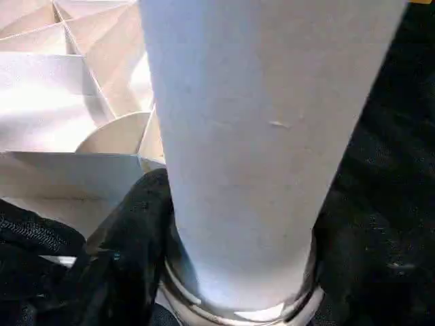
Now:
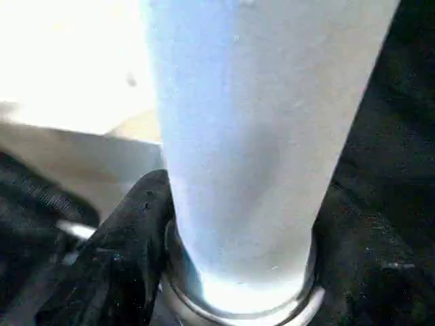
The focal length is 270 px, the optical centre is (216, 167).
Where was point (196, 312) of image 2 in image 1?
moved
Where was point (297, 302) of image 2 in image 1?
moved
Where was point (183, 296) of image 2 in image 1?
moved
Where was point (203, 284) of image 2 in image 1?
moved
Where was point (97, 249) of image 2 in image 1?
on the gripper
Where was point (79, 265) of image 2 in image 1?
on the gripper
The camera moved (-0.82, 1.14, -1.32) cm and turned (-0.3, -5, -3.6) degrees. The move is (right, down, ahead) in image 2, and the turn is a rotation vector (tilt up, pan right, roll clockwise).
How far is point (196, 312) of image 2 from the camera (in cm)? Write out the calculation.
Same point in image 1: it moved, so can't triangulate
Depth by eye: about 8.3 cm
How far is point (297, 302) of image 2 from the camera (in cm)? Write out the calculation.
Same point in image 1: it moved, so can't triangulate
Depth by eye: about 8.2 cm
